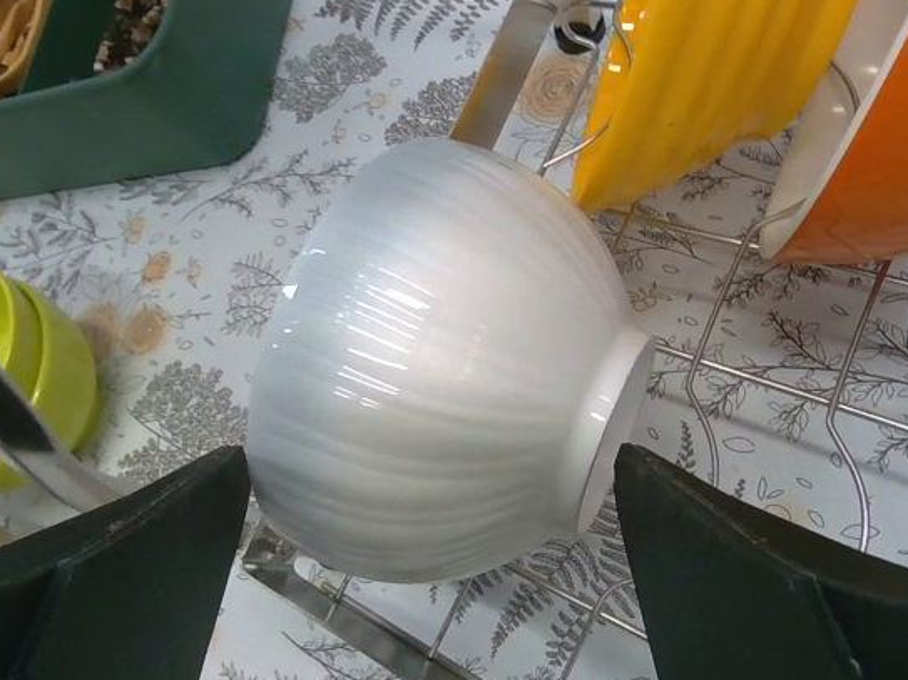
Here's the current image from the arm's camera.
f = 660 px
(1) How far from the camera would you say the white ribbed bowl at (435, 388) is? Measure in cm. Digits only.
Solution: 12.5
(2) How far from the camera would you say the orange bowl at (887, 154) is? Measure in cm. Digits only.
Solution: 13.2
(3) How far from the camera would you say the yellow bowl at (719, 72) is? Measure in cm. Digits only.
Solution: 15.0
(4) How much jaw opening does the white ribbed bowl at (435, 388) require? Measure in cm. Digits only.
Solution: 8.0
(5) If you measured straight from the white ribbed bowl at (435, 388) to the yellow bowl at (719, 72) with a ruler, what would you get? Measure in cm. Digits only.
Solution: 10.0
